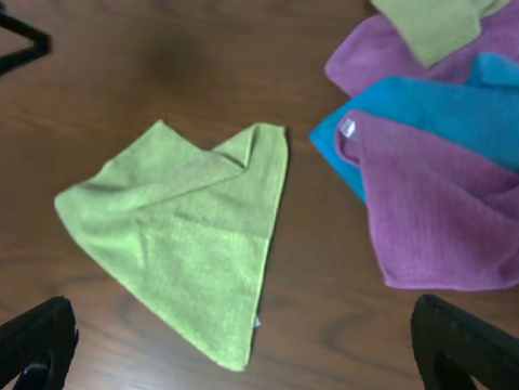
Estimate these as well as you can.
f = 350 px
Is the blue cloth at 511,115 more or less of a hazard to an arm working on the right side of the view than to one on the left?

More.

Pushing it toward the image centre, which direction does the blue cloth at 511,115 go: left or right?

Left.

